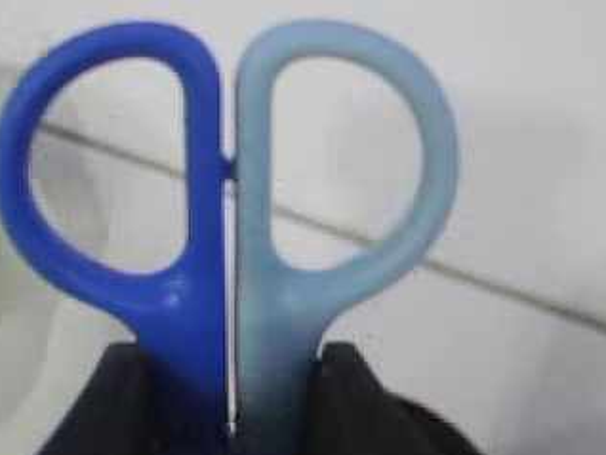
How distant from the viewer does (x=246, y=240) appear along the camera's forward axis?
0.352 ft

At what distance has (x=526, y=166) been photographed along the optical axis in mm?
416

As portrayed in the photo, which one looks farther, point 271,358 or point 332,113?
point 332,113

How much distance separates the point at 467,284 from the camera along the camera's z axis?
38.9cm

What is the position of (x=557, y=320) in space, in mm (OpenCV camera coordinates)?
(99, 36, 378)

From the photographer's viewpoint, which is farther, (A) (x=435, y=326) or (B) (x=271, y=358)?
(A) (x=435, y=326)

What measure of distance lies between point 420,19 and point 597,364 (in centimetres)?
18.4

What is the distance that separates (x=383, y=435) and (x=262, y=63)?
4.3cm

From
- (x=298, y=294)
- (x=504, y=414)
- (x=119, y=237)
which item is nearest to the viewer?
(x=298, y=294)

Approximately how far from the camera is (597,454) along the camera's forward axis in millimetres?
353

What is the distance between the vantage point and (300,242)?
15.95 inches

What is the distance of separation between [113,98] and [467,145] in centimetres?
17.0

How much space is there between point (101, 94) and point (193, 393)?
358mm

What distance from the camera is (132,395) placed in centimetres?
10.1

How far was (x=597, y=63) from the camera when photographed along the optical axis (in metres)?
0.44

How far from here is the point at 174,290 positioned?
0.11 m

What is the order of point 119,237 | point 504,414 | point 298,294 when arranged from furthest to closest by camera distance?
point 119,237, point 504,414, point 298,294

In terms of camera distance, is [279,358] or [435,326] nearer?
[279,358]

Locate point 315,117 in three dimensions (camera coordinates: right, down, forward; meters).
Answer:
(0.006, -0.052, 0.435)

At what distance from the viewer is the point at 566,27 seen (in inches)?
17.62

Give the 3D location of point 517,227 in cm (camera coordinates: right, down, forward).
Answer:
(9.0, 0.0, 40.2)

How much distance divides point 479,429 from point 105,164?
20.2 cm

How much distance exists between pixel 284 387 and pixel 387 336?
272mm
